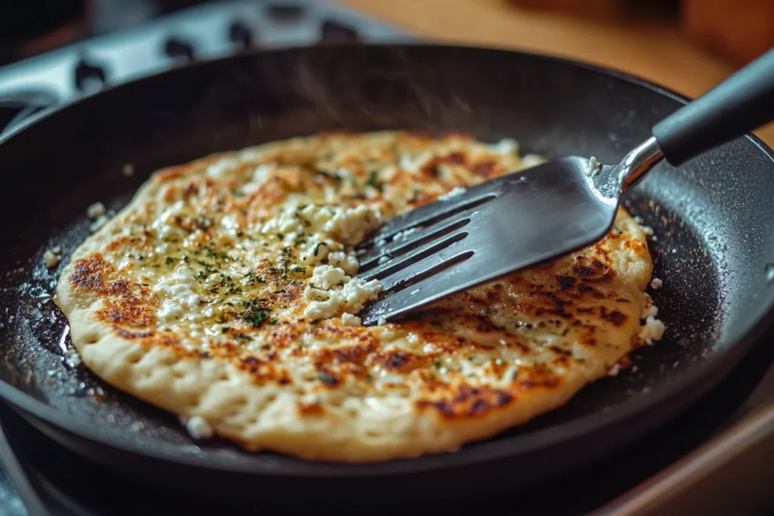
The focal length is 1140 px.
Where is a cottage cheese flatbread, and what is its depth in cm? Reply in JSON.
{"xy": [293, 304], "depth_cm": 38.9}
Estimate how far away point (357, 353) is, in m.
0.364
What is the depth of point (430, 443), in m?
0.329
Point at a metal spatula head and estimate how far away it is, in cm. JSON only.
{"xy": [487, 233], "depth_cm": 38.2}
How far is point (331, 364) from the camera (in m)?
0.361
